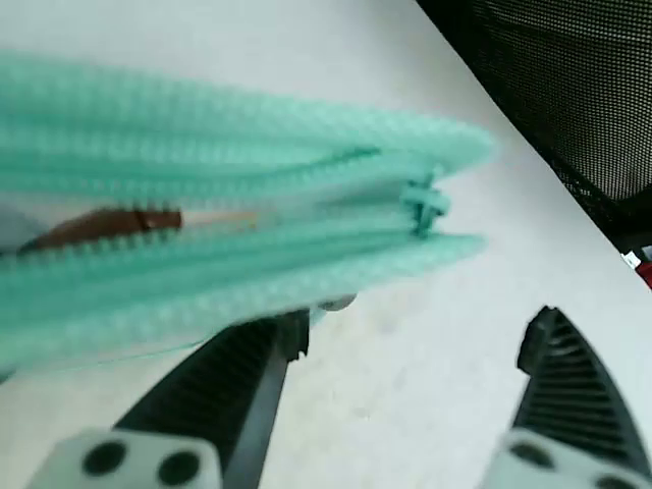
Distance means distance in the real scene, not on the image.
Estimate the distance that separates pixel (11, 392) and pixel (156, 19). Reply in plain English.
Answer:
roughly 24.3 cm
Would pixel (472, 400) be farther from the viewpoint than pixel (11, 392)? (Y/N)
Answer:
Y
camera to pixel (322, 327) longer than camera to pixel (221, 338)? (Y/N)
Answer:
Y
Find out if pixel (142, 462) is farther than 5 cm from the camera
(Y/N)
Answer:
Y
which is deeper pixel (156, 19) or pixel (501, 173)
Reply in plain English.
Answer:
Pixel (501, 173), it's more distant.
Say how far pixel (142, 462) is from pixel (322, 327). Reply in plain English.
Answer:
They're about 20.8 cm apart.
